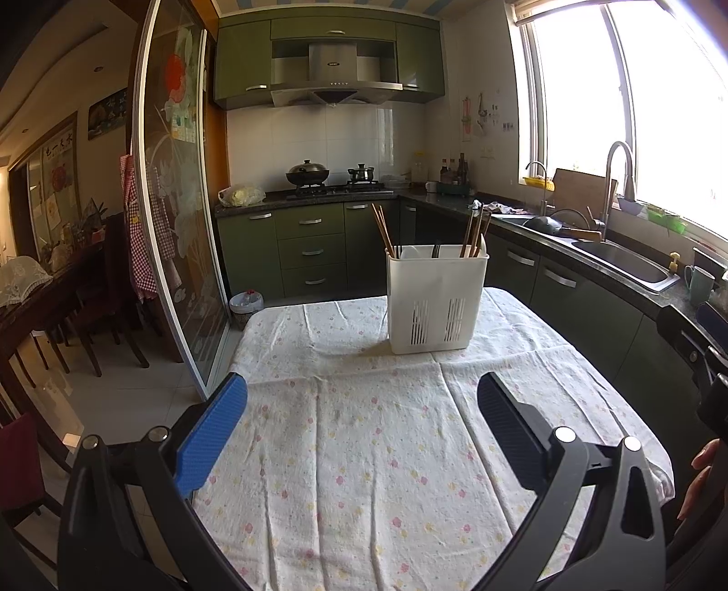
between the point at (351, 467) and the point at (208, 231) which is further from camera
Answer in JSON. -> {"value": "point at (208, 231)"}
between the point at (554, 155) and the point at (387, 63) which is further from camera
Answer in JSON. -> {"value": "point at (387, 63)"}
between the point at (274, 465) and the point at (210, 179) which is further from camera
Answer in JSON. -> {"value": "point at (210, 179)"}
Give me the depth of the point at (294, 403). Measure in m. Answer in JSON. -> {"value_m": 0.34}
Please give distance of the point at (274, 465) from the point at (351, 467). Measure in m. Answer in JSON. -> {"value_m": 0.08}
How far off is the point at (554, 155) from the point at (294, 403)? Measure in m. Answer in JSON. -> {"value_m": 1.82}
